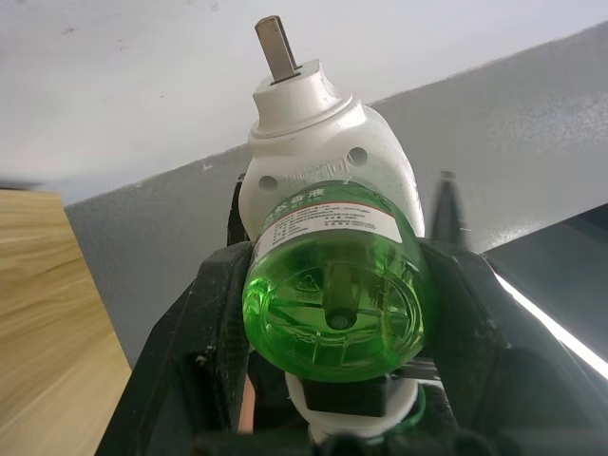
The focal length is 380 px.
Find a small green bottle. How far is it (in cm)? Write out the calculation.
Location: (338, 303)
Endpoints: (246, 282), (429, 282)
Apparent span = 429 - 246 = 183 px
Real span ≈ 3.8 cm
Distance from the camera = focal length · real span / apparent span = 380 · 3.8 / 183 = 7.9 cm
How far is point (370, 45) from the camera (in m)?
0.404
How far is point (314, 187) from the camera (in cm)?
9.6
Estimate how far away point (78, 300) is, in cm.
42.1
